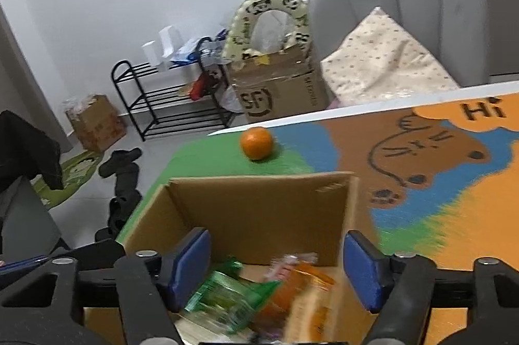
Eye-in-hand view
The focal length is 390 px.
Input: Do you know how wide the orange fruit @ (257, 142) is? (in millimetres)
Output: 42 mm or so.
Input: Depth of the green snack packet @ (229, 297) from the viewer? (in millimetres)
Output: The depth is 250 mm.
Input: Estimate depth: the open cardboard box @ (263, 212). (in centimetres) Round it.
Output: 29 cm.
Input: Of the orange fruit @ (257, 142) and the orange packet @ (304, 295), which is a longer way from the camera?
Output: The orange fruit, it's more distant.
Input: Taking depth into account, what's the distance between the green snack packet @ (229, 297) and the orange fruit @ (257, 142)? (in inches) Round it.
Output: Straight line: 10 in.
